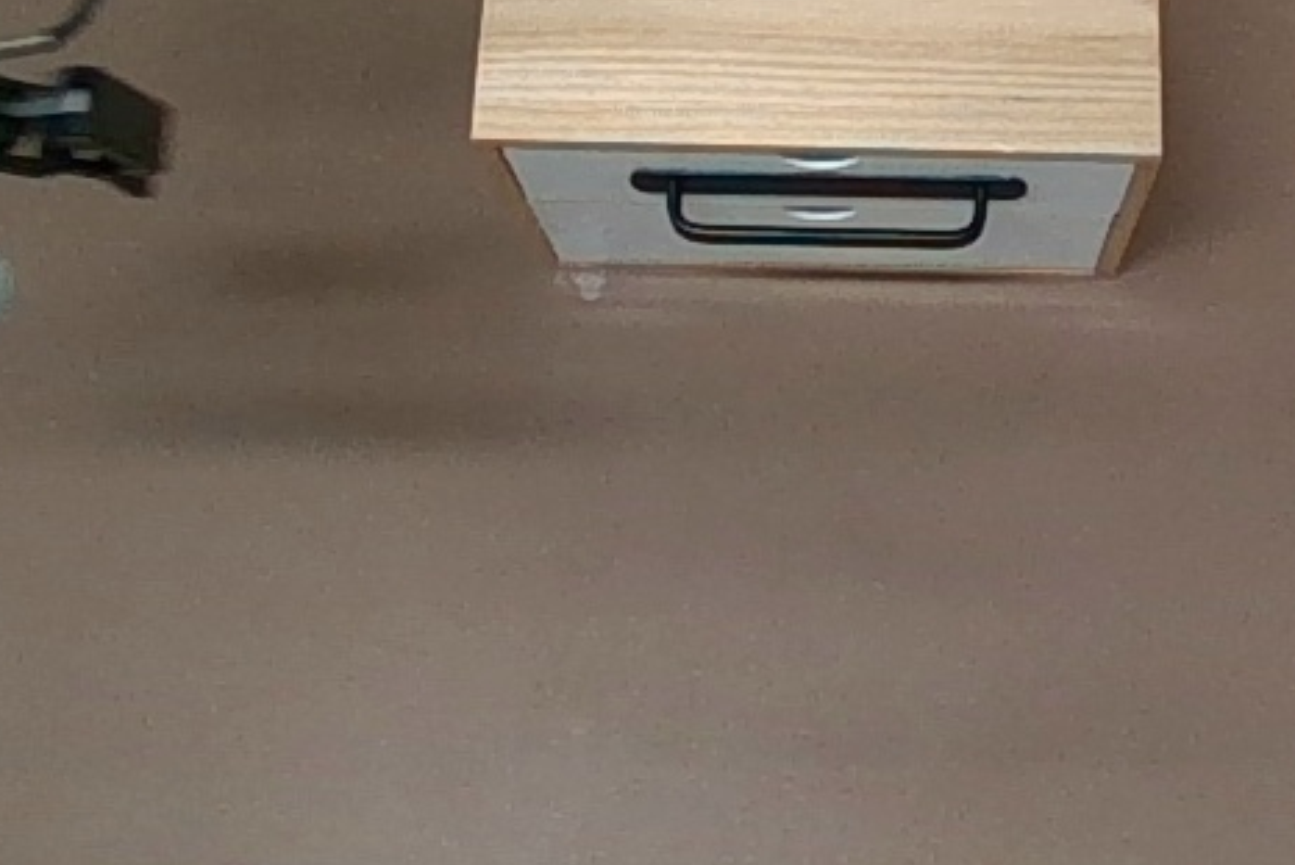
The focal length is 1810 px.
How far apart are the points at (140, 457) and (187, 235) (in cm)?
14.0
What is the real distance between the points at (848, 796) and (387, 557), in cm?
30.0
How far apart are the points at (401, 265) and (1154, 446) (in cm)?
47.1
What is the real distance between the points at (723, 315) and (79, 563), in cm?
40.0
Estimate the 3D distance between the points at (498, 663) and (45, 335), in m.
0.347
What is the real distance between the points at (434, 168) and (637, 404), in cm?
20.1
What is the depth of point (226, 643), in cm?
103.7
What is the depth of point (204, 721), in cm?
102.4
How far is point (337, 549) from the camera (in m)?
1.057
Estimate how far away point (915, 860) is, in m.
1.002
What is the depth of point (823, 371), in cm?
109.2
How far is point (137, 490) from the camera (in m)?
1.067
